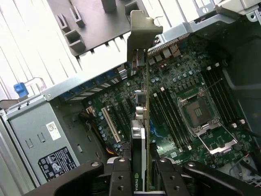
From the viewpoint of this photo, the motherboard located at (183, 73) is 37.5 centimeters away.
The estimated depth of pixel (206, 22) from the camera is 24.1 centimeters.
Between pixel (80, 124) and pixel (125, 13), the object deeper in the scene is pixel (125, 13).
